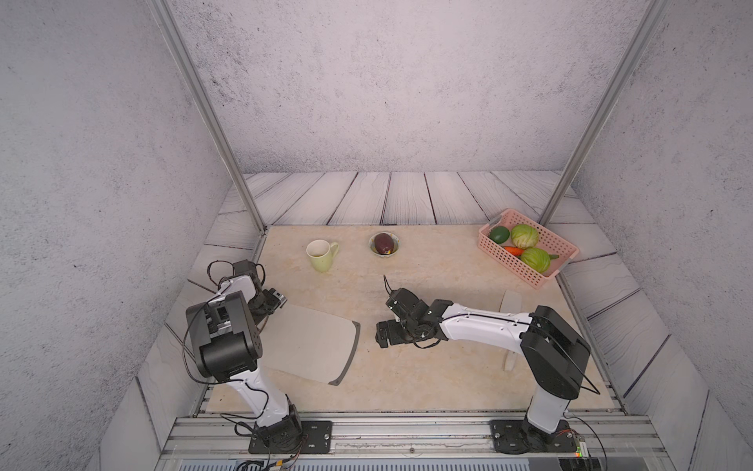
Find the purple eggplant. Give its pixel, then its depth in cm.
(384, 243), 110.0 cm
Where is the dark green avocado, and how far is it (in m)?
(499, 234), 1.151 m
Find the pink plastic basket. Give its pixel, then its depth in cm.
(549, 240), 111.3 cm
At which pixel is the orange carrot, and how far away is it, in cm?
(517, 253), 102.2 cm
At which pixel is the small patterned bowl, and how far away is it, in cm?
(384, 245), 108.9 cm
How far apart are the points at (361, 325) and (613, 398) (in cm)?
74.6
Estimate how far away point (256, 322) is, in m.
0.849
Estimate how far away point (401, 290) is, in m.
0.697
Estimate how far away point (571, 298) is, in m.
1.060
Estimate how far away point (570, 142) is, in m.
0.993
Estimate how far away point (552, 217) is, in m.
1.206
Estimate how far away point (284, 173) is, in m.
1.087
